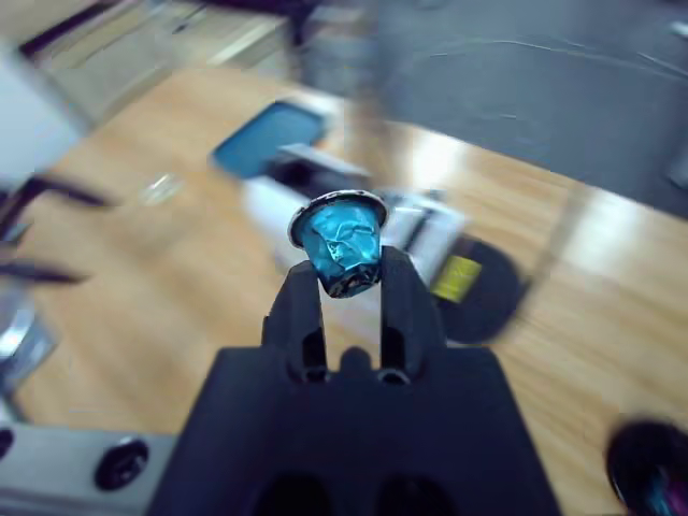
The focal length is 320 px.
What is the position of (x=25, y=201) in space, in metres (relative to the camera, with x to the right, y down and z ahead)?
(-0.329, -0.072, 0.311)

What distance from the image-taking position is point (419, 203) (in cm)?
25.8

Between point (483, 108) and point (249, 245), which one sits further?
point (483, 108)

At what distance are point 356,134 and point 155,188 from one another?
0.422 metres

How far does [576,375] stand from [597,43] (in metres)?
2.602

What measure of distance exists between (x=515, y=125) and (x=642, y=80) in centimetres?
85.9

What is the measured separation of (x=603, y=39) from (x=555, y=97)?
0.762 m

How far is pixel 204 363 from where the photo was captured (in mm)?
448

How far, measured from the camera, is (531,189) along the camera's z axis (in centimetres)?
52.8

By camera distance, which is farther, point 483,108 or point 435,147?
point 483,108

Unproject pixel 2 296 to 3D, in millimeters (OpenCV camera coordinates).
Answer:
(-618, 41, 541)

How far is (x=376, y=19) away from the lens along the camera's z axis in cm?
246.4

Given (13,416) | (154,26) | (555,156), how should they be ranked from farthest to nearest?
(555,156), (154,26), (13,416)

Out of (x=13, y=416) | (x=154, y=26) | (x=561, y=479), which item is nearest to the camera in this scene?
(x=561, y=479)

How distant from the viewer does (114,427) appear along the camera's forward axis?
41.9cm

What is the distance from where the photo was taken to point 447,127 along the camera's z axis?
176.2 cm

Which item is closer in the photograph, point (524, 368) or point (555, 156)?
point (524, 368)

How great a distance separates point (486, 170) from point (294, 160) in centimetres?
39.3

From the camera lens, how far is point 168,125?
2.471ft

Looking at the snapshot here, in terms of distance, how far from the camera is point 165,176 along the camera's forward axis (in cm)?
65.9

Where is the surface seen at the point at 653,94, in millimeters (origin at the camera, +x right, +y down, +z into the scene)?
(1663, -992, 1700)

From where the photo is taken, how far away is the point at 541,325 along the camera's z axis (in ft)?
1.378

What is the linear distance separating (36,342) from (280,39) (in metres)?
1.257
